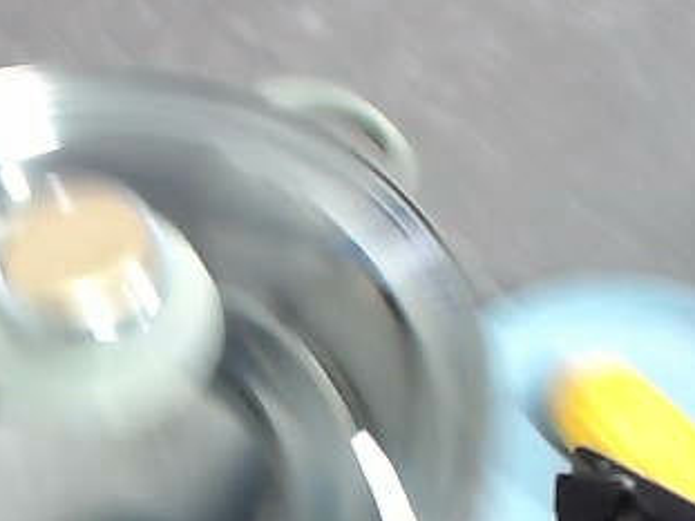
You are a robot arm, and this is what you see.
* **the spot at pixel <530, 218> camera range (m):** 0.52
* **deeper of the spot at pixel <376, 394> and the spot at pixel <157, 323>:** spot at pixel <376, 394>
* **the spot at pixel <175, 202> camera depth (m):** 0.36
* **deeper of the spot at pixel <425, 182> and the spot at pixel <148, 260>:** spot at pixel <425, 182>
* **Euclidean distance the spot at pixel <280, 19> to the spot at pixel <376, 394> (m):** 0.30
